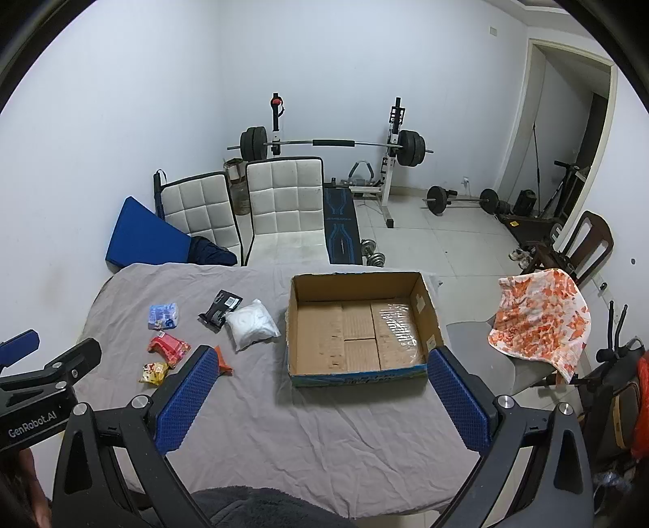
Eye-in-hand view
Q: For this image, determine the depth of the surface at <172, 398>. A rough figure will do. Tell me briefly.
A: Looks like 0.07 m.
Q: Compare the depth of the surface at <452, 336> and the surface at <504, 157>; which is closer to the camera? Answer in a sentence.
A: The surface at <452, 336> is closer to the camera.
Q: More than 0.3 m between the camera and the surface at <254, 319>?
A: yes
